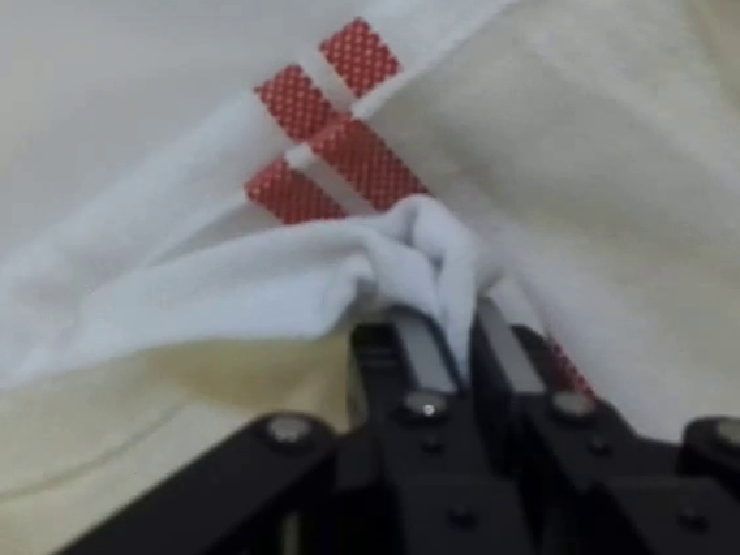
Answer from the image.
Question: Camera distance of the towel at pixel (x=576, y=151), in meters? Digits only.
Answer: 0.191

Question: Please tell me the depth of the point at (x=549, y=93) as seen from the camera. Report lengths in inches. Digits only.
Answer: 7.3

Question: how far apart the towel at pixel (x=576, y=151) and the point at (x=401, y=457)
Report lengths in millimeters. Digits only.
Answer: 93

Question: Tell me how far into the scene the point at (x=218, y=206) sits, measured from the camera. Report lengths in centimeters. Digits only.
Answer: 18.8

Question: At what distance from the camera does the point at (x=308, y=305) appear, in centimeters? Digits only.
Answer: 17.3

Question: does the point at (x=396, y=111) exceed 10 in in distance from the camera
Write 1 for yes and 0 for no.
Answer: 0

